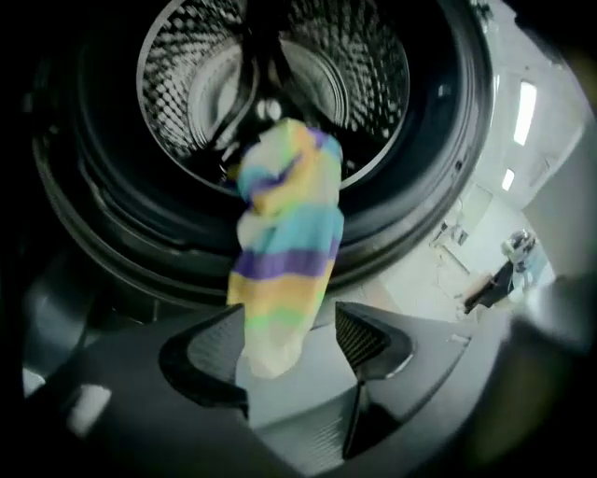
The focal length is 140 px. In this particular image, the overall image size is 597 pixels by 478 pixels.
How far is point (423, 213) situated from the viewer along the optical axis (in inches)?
5.48

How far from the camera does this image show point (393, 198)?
13.3cm

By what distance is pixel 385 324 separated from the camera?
0.05 metres

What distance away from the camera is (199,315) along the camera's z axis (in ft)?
0.19

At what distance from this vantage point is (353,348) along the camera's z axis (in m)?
0.07

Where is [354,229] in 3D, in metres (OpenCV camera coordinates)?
(0.062, -0.007, 0.140)

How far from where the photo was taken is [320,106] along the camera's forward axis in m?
0.38

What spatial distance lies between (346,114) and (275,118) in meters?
0.24

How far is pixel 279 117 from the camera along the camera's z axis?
39.7 cm

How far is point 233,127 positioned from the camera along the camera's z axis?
14.78 inches

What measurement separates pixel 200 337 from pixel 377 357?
0.254 feet

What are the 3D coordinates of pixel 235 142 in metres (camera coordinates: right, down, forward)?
(-0.201, -0.319, 0.409)

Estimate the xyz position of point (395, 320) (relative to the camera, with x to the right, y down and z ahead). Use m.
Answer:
(0.046, 0.039, 0.051)

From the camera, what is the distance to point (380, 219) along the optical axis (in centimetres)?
13.9
